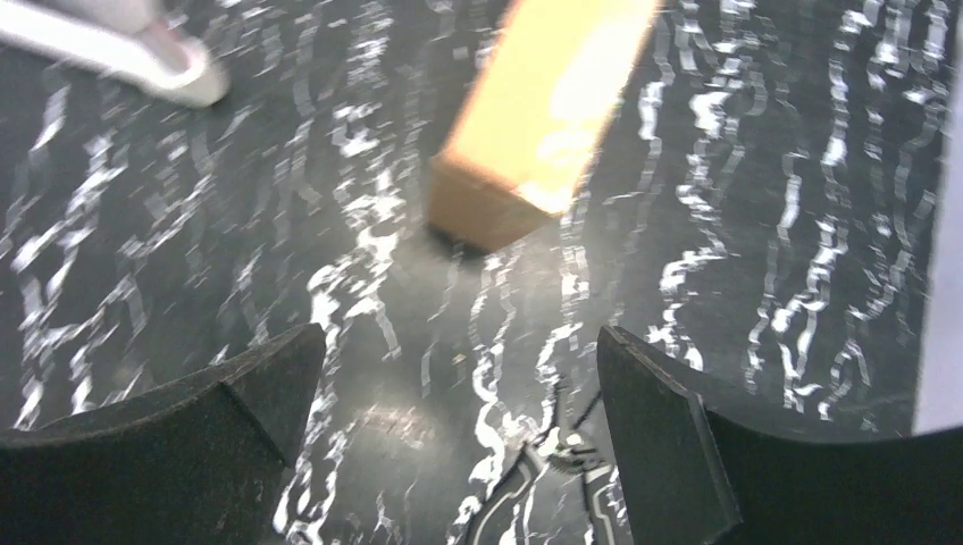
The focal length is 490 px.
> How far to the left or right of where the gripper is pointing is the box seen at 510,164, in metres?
Right by 0.021 metres
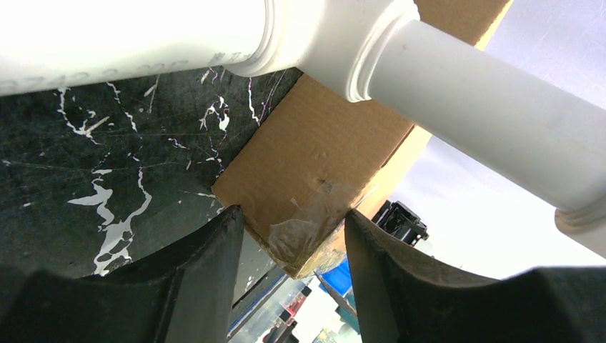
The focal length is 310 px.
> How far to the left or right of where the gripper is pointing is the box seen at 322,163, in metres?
Right by 0.014 metres
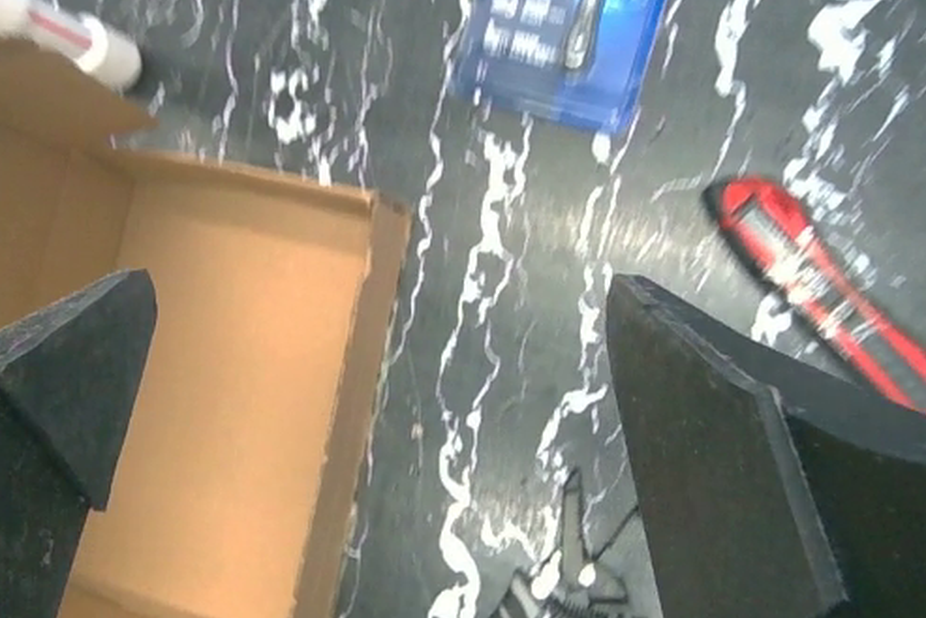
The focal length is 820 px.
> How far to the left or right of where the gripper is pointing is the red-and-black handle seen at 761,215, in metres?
Right by 0.182 metres
